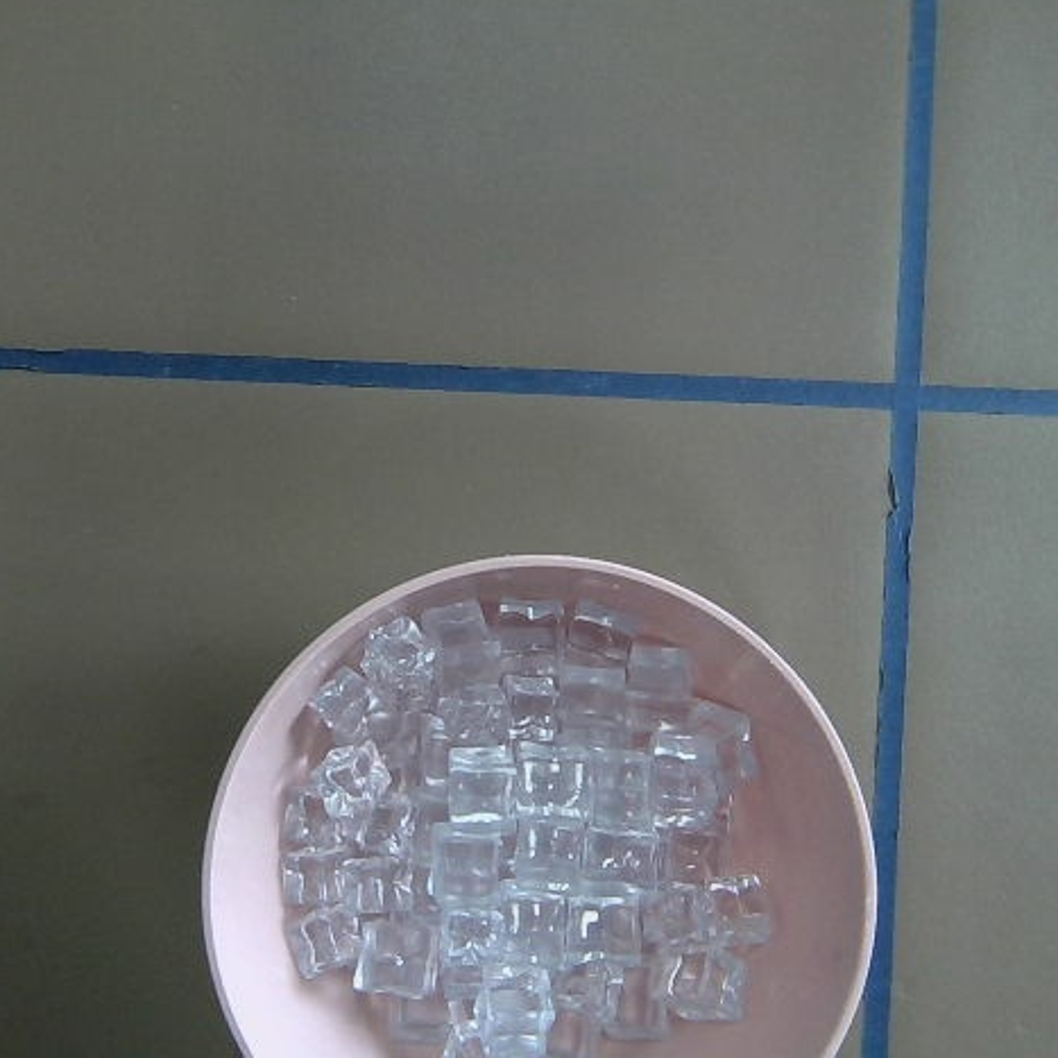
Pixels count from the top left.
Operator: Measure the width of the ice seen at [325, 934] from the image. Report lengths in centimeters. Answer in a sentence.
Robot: The width of the ice seen at [325, 934] is 2.3 cm.
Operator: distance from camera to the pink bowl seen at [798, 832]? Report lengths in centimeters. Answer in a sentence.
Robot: The distance between the lens and the pink bowl seen at [798, 832] is 34.3 cm.
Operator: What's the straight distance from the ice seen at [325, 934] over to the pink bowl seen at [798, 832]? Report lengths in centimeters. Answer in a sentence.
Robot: The segment joining the ice seen at [325, 934] and the pink bowl seen at [798, 832] has a length of 16.3 cm.
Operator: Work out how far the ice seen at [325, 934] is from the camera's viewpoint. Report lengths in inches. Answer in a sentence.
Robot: In camera coordinates, the ice seen at [325, 934] has a depth of 14.1 in.
